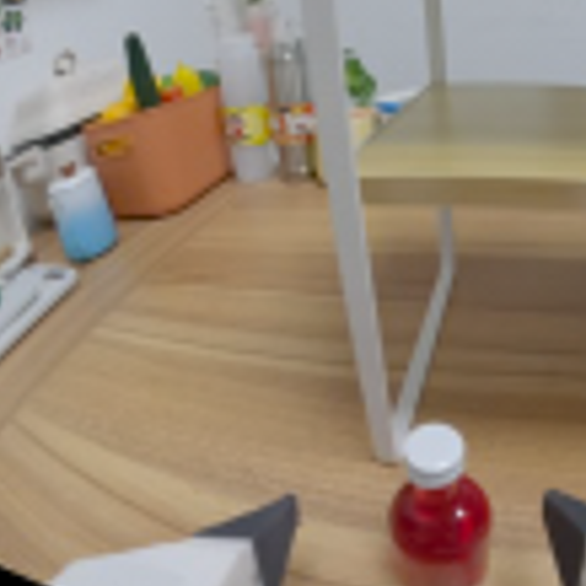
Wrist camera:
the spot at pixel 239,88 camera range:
60.9 cm
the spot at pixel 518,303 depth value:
32.3 cm
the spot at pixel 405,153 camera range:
16.4 cm
